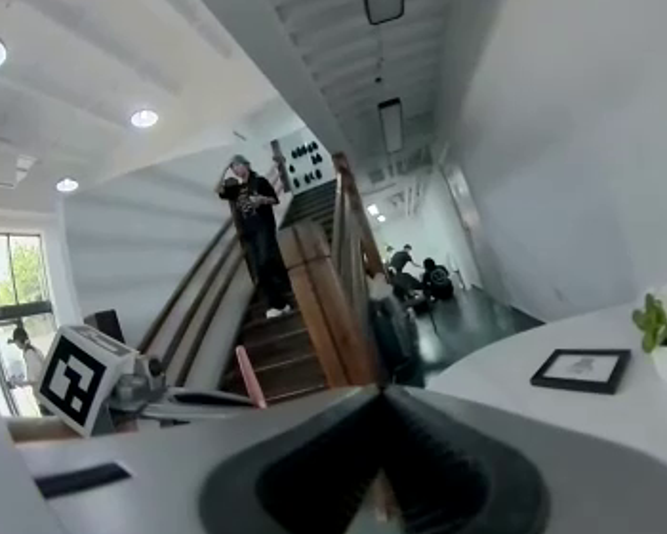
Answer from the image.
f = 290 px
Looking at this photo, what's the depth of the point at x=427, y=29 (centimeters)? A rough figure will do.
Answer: Looking through the camera, the point at x=427, y=29 is about 169 centimeters away.
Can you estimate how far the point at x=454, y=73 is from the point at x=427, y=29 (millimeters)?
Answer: Straight-line distance, the point at x=427, y=29 to the point at x=454, y=73: 434 millimeters.
